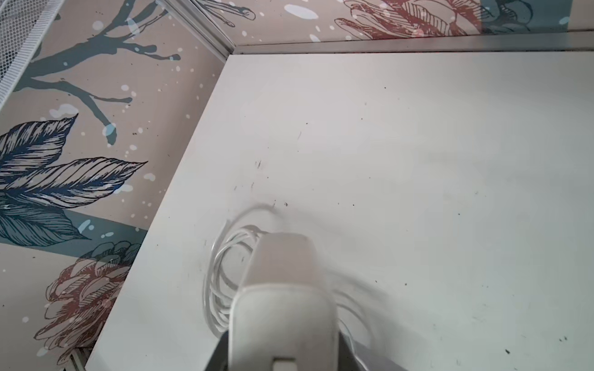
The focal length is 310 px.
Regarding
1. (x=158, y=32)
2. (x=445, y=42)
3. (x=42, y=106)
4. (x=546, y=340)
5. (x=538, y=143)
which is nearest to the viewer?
(x=546, y=340)

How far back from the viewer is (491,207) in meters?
0.335

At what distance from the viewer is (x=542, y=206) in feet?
1.028

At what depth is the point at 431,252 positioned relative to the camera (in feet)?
1.156

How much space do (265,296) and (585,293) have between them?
13.15 inches

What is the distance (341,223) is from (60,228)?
0.555 meters

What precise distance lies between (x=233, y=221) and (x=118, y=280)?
1.252 ft

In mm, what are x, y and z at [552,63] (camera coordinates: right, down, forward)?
(281, -127, 346)

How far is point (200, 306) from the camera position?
509mm

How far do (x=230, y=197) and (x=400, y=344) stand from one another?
13.46 inches

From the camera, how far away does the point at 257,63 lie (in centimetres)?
63.3

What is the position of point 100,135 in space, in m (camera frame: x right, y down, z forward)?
(-0.403, -0.097, 0.598)

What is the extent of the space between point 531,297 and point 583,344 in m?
0.043

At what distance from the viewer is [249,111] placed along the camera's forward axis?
0.596 m

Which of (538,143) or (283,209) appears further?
(283,209)

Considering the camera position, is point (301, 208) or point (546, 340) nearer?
point (546, 340)

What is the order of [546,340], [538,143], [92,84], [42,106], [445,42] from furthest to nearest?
1. [92,84]
2. [42,106]
3. [445,42]
4. [538,143]
5. [546,340]

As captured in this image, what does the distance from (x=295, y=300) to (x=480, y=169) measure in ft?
1.142

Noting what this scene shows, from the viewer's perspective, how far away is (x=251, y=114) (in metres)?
0.591

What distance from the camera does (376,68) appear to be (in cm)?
46.7

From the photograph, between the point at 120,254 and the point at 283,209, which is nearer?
the point at 283,209

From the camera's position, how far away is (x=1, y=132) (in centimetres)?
48.5

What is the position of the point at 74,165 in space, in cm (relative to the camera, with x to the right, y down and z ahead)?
(-43.9, -3.8, 57.7)
